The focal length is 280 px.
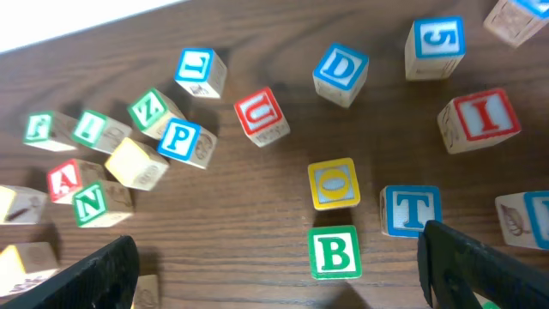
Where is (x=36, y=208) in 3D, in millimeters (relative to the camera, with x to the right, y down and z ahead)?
(-225, 52, 264)

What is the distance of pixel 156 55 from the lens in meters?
0.281

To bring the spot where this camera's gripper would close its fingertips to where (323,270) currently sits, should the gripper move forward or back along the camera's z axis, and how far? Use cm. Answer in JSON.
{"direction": "forward", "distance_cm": 7.3}

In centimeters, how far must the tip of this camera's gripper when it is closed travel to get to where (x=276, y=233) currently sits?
11.8

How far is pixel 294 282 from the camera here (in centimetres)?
19.8

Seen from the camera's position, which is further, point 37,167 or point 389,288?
point 37,167

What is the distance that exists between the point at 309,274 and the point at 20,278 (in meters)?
0.230

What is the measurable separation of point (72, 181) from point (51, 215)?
6.7 cm

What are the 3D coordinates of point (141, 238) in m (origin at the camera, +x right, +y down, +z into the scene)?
(-0.111, 0.072, 0.236)

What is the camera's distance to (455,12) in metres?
0.216

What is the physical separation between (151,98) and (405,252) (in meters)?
0.226

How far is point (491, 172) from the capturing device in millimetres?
185

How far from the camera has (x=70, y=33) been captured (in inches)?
12.61

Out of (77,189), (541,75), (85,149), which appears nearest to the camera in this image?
(541,75)

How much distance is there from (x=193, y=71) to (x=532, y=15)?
0.235m

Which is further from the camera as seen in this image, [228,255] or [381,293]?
[228,255]

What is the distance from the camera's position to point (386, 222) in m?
0.168

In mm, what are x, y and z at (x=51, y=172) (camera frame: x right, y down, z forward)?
(-191, 16, 239)

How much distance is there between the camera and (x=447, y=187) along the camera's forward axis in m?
0.189

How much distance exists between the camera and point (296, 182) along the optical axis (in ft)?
0.707

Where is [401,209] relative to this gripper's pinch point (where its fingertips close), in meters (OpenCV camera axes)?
(0.077, -0.001, 0.070)

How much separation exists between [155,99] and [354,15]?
183 mm

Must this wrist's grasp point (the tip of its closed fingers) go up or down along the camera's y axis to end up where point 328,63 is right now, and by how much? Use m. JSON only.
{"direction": "up", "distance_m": 0.099}

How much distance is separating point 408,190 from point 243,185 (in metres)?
0.121

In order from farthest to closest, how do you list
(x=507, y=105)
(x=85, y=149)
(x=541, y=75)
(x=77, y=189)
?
(x=85, y=149) → (x=77, y=189) → (x=541, y=75) → (x=507, y=105)

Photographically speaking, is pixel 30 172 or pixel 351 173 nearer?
pixel 351 173

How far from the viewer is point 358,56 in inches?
7.70
